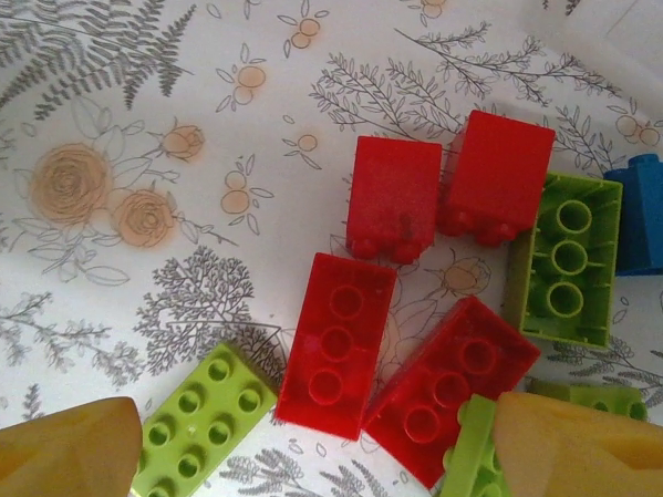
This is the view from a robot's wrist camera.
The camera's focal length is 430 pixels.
- Is the lime green lego at x=224, y=399's center x pixel coordinate greater than the red lego at x=327, y=382's?
- no
- To move the view from the red lego at x=327, y=382 over to the lime green lego at x=224, y=399, should the camera pan right or left?
- left
